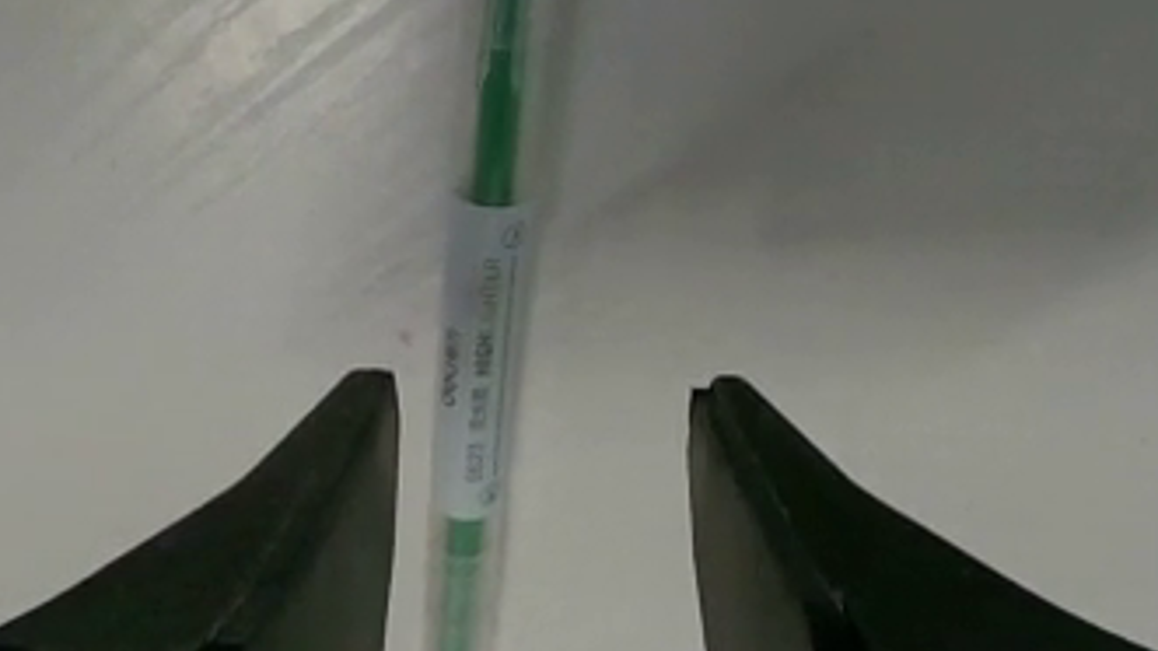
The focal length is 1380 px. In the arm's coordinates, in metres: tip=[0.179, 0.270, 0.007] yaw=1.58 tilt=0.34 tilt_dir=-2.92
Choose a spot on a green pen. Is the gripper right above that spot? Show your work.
Green pen: pixel (488, 246)
Going straight down, the gripper lands at: (554, 278)
Gap right in the picture ~ -0.008 m
Gap up in the picture ~ 0.004 m
Picture right, in the arm's axes = (cos(yaw), sin(yaw)) = (cos(1.58), sin(1.58)) = (-0.009, 1.000)
Picture up, in the arm's axes = (-sin(yaw), cos(yaw)) = (-1.000, -0.009)
Move = gap right * picture right + gap up * picture up = -0.008 * (-0.009, 1.000) + 0.004 * (-1.000, -0.009) = (-0.004, -0.008) m
Goal = tip + move = (0.179, 0.270) + (-0.004, -0.008) = (0.175, 0.262) m
Length of the move = sqrt((-0.004)**2 + (-0.008)**2) = 0.009 m
Lined up (within 0.02 m)? 0.009 < 0.02, so yes
